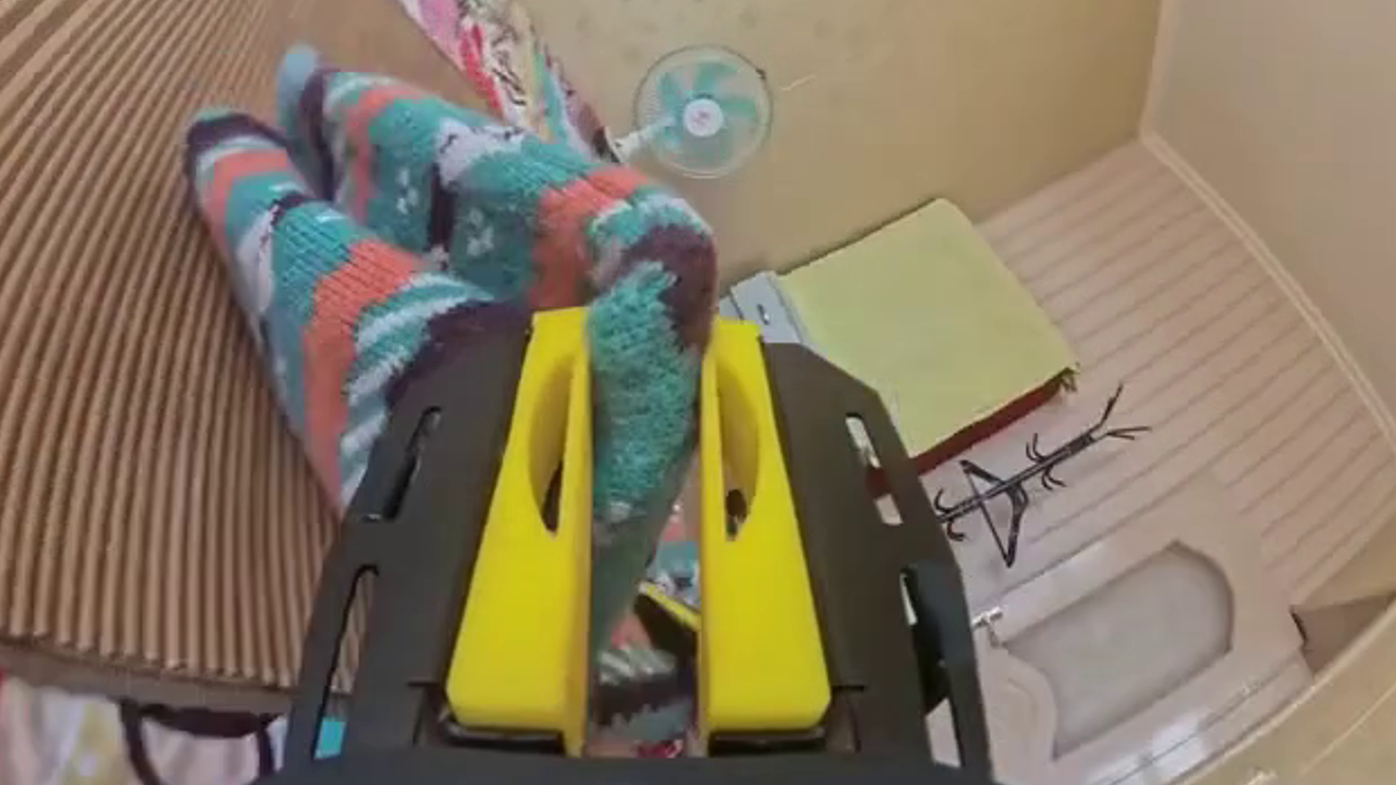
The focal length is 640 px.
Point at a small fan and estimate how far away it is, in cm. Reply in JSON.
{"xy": [702, 107], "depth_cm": 195.8}
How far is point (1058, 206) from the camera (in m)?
3.214
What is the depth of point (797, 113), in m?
2.479
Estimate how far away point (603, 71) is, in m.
2.110
